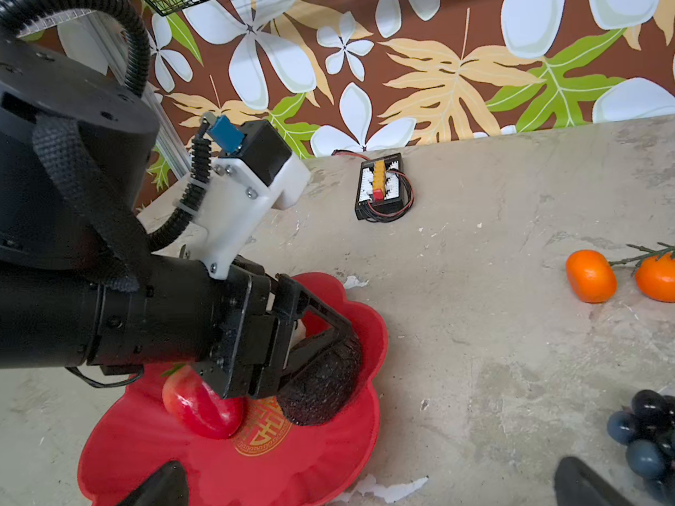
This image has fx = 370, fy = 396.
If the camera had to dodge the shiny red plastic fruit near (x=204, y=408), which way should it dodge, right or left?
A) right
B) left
A) right
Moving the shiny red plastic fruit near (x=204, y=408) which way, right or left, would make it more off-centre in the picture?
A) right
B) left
B) left
